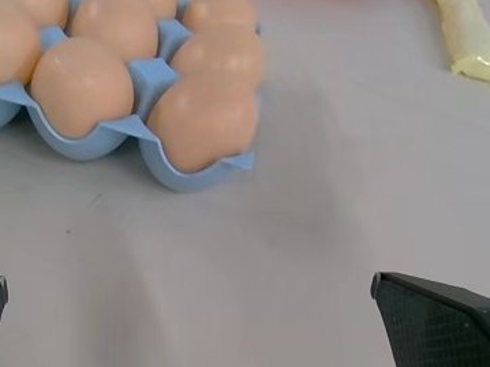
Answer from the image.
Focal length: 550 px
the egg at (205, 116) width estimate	0.037 m
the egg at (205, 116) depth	0.179 m
